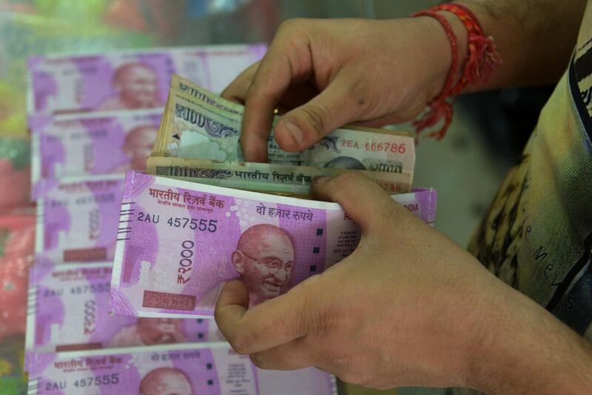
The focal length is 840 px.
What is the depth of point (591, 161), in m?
0.336
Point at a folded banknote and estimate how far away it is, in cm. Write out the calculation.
Location: (223, 244)
Endpoints: (115, 258), (434, 216)
Size in the image = √((434 − 115)² + (258 − 216)²) = 322 px
Physical size ≈ 13.9 cm
Depth = focal length × physical size / size in the image = 840 × 13.9 / 322 = 36.3 cm
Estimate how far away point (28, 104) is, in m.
0.551
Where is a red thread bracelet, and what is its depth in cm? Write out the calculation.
Location: (471, 68)
Endpoints: (439, 138), (473, 13)
Size in the image = √((473 − 439)² + (138 − 13)²) = 130 px
Physical size ≈ 6.6 cm
Depth = focal length × physical size / size in the image = 840 × 6.6 / 130 = 42.6 cm
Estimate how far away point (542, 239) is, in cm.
36.8
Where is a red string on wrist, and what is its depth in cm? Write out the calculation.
Location: (441, 100)
Endpoints: (436, 138), (445, 18)
Size in the image = √((445 − 436)² + (138 − 18)²) = 120 px
Physical size ≈ 6.5 cm
Depth = focal length × physical size / size in the image = 840 × 6.5 / 120 = 45.5 cm
